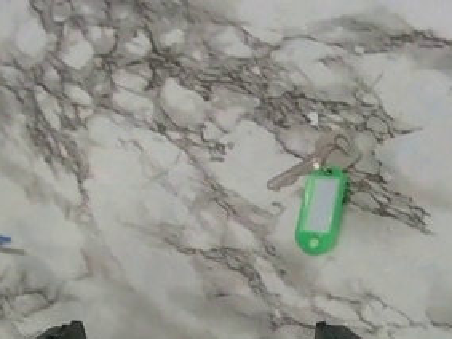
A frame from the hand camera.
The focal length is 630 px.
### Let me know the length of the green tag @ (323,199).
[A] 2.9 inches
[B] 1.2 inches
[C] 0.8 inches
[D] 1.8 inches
D

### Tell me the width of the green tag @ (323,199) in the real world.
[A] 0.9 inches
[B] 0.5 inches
A

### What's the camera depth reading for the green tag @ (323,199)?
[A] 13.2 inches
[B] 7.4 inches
A

